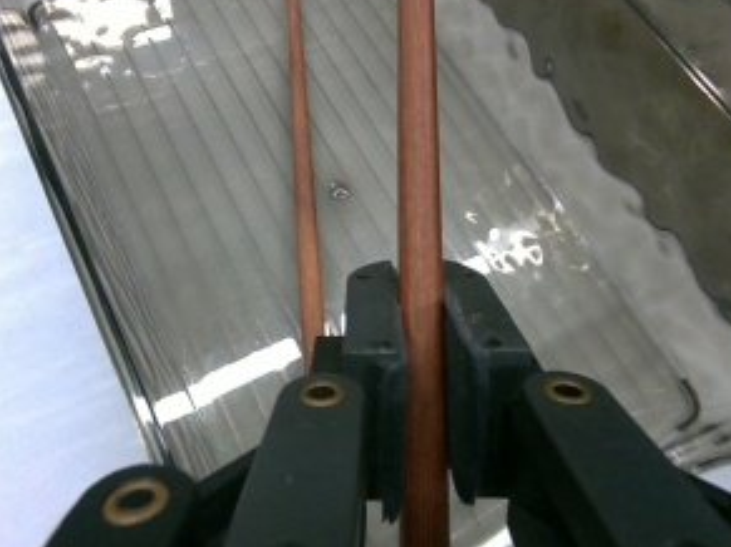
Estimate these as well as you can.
- Estimate the distance from the camera to point 317,124. Give it in mm.
- 209 mm
- Estimate the distance from the camera to point 488,272. Give it in mm.
- 193 mm
- Estimate the distance from the camera to point 395,397. Give it in mm.
- 78 mm
- Estimate the distance from the camera to point 239,324. Give it in mm.
- 174 mm
- Estimate the distance from the camera to point 335,109. Give it in mm.
- 212 mm
- Estimate the distance from the camera to point 513,36. Give it in mm.
- 198 mm
